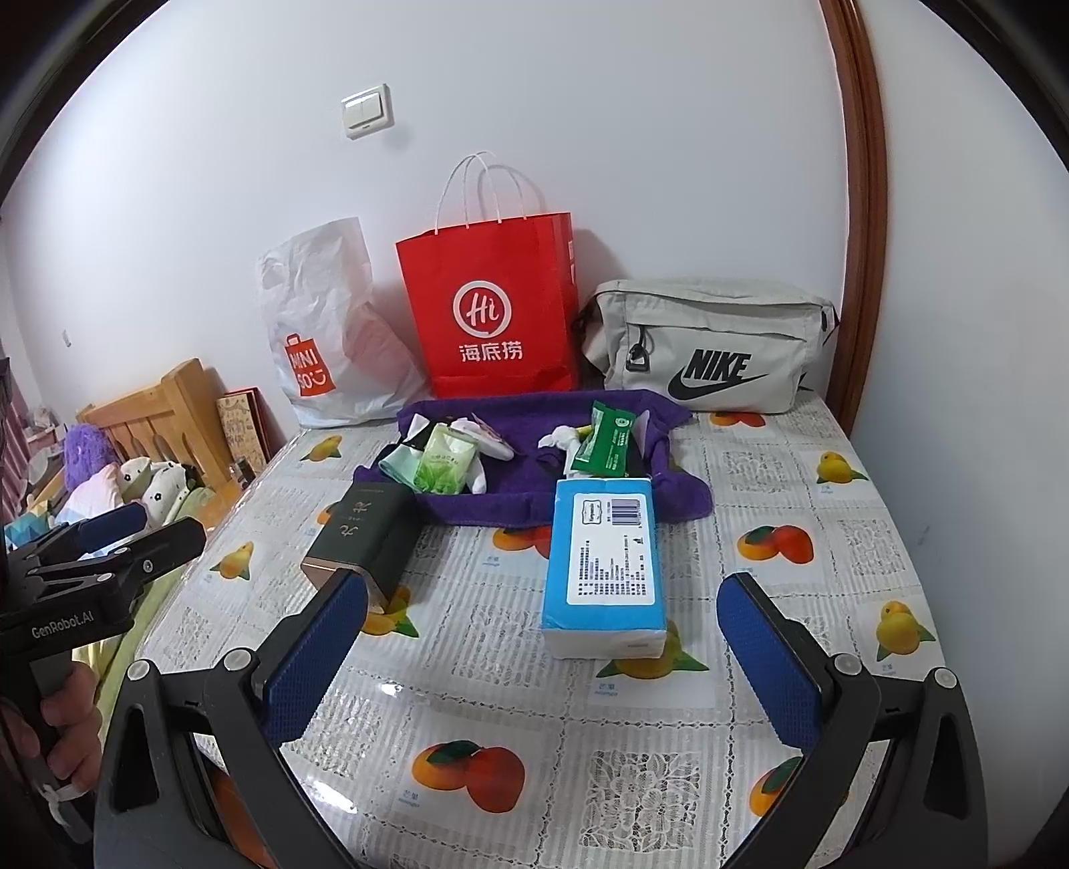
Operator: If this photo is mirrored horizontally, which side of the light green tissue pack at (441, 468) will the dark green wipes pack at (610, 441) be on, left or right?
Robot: left
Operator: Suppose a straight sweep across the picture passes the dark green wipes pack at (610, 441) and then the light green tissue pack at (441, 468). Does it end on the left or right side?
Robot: left
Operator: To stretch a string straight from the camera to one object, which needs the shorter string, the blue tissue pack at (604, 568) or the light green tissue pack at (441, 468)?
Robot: the blue tissue pack
